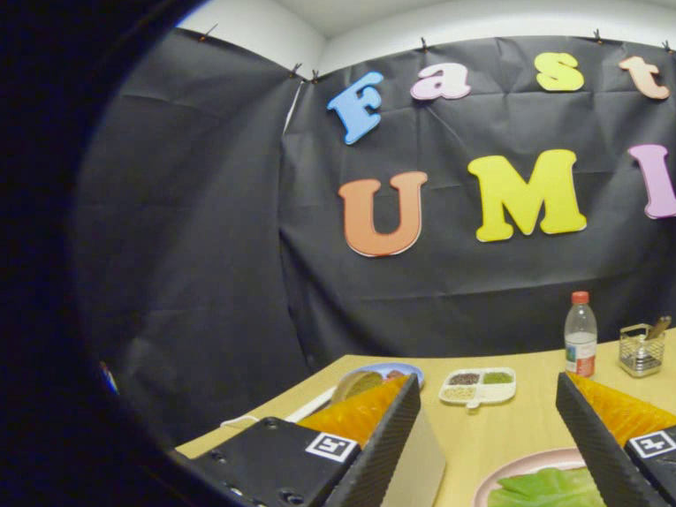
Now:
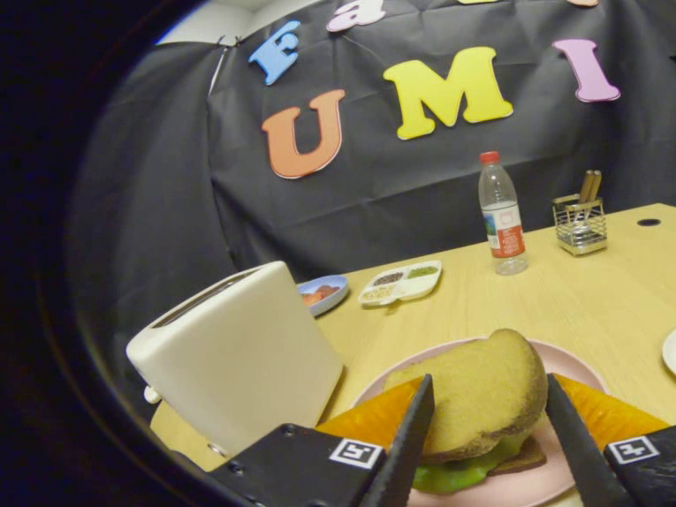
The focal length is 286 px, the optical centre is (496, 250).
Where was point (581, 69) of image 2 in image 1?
[651, 181]
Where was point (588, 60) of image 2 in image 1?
[659, 170]
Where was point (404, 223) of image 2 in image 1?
[473, 320]
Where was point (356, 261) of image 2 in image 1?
[420, 347]
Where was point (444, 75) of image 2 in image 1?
[526, 178]
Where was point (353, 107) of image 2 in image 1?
[435, 195]
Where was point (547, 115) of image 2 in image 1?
[617, 230]
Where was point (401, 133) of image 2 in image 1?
[480, 235]
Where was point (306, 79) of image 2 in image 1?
[387, 149]
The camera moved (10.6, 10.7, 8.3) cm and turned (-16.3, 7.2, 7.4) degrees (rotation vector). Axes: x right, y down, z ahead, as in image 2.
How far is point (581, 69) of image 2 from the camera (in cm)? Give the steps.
Match in image 1: (651, 181)
Lens distortion: too large to triangulate
Depth by eye ~ 73.3 cm
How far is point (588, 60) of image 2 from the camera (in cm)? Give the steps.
Match in image 1: (659, 170)
Lens distortion: too large to triangulate
Depth by eye ~ 72.0 cm
